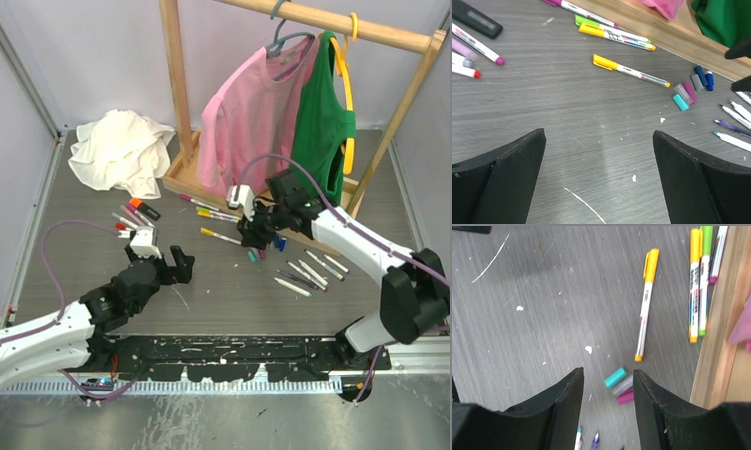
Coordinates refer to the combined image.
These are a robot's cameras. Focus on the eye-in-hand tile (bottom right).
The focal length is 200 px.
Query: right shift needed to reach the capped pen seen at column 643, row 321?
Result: Yes
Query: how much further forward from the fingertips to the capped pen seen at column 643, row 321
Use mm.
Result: Approx. 104mm.
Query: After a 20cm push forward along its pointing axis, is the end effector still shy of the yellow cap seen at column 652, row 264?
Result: No
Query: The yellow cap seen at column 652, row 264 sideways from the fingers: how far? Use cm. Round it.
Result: Probably 5cm right.
